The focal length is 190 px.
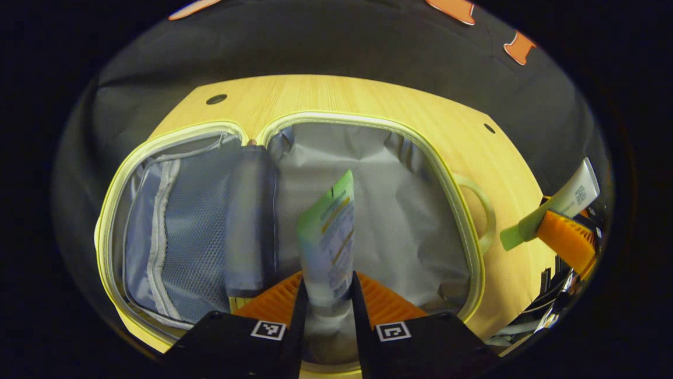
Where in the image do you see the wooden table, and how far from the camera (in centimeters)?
[332, 95], 43.0 centimeters

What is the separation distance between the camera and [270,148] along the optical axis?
237mm

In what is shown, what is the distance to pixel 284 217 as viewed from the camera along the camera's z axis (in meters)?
0.207

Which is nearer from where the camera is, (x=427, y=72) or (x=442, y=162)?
(x=442, y=162)

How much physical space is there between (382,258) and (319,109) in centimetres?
36.3

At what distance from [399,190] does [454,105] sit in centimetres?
62.7

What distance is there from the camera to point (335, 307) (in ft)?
0.367

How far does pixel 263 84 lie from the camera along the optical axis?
42.8 cm

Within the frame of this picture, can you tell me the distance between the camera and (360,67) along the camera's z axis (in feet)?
1.388

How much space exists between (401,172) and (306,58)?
42.6cm

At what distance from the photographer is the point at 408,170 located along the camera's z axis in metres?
0.268

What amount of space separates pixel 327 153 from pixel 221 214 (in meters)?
0.177

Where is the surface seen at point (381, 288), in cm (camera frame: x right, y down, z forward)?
(3.2, 7.7, 10.9)

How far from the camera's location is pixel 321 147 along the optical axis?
268mm

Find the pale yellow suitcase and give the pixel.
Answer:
(474, 257)

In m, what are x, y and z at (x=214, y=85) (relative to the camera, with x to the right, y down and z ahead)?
(-0.386, -0.391, 0.415)

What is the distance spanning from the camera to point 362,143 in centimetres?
26.6

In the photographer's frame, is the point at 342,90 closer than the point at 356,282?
No

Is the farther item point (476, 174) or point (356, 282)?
point (476, 174)

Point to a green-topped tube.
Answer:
[327, 234]
